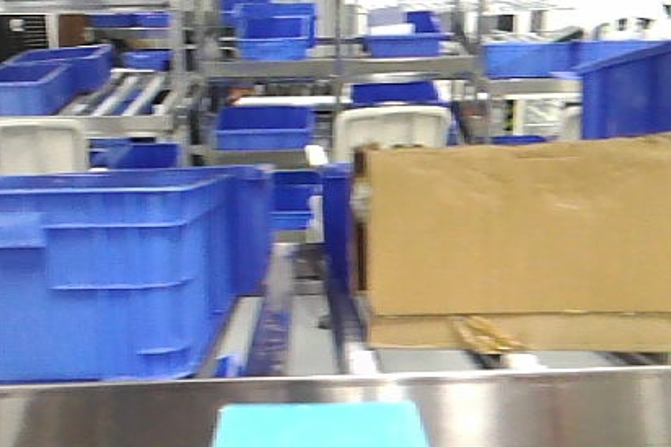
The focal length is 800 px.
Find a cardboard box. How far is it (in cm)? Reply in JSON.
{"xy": [570, 245], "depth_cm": 72.4}
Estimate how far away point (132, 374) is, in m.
0.67
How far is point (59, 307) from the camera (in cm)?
64.7
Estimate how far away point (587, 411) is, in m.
0.64
